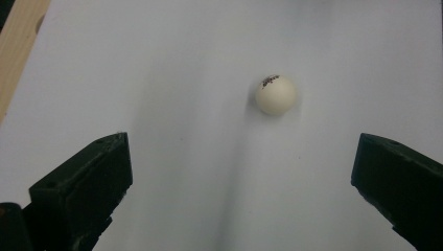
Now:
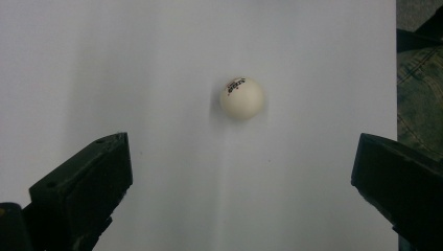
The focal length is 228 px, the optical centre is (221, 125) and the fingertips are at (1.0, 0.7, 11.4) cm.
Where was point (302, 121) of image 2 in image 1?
[335, 122]
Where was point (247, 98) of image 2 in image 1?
[278, 92]
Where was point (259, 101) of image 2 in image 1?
[291, 96]
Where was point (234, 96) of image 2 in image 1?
[267, 90]
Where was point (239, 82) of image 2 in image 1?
[274, 77]
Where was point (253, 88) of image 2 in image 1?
[285, 84]
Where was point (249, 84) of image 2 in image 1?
[282, 80]
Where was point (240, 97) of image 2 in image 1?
[273, 90]
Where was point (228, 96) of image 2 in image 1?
[262, 90]
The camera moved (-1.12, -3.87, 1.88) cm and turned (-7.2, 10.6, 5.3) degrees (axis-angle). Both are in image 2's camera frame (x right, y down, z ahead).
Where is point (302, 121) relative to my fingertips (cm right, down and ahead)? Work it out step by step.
Same point in image 1: (335, 122)
Lens distortion: small
Corrected for the turn = (335, 122) rotated by (7.2, -10.6, -5.3) degrees = (285, 86)
Parallax in y = 86 - 121 = -35 px
Pixels from centre = 86 - 125 = -39 px
Depth = (focal length * move down - pixels from centre * move ahead) / parallax = (228 * (-3.87) - (-39) * 1.88) / (-35) = (-882.36 - (-73.32)) / (-35) = -809.04 / (-35) = 23.1 cm
Right of the camera = (x - centre x) * depth / focal length = (302 - 221) * 23.1 / 228 = 8.2 cm
Down from the camera = (y - centre y) * depth / focal length = (121 - 125) * 23.1 / 228 = -0.4 cm
From the fingertips = (right, down, depth) - fingertips = (8.2, -0.4, 23.1) - (1.0, 0.7, 11.4) = (7.2, -1.1, 11.7) cm
Would closing now pinch that exact spot? no
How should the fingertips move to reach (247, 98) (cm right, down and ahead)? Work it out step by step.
Same point in image 1: (278, 92)
Lens distortion: small
Corrected for the turn = (278, 92) rotated by (7.2, -10.6, -5.3) degrees = (231, 60)
Parallax in y = 60 - 98 = -38 px
Pixels from centre = 60 - 125 = -65 px
Depth = (focal length * move down - pixels from centre * move ahead) / parallax = (228 * (-3.87) - (-65) * 1.88) / (-38) = (-882.36 - (-122.2)) / (-38) = -760.16 / (-38) = 20.0 cm
Right of the camera = (x - centre x) * depth / focal length = (247 - 221) * 20.0 / 228 = 2.3 cm
Down from the camera = (y - centre y) * depth / focal length = (98 - 125) * 20.0 / 228 = -2.4 cm
From the fingertips = (right, down, depth) - fingertips = (2.3, -2.4, 20.0) - (1.0, 0.7, 11.4) = (1.3, -3.1, 8.6) cm
Would closing now pinch that exact spot? no
